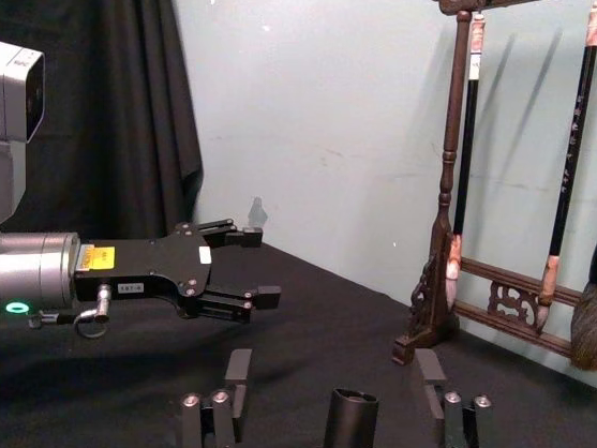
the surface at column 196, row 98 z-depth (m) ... 0.938
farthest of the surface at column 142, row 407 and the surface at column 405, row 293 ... surface at column 405, row 293
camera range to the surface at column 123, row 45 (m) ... 0.856
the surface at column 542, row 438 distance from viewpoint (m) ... 0.317
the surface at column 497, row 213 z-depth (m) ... 0.430
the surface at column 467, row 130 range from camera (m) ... 0.359
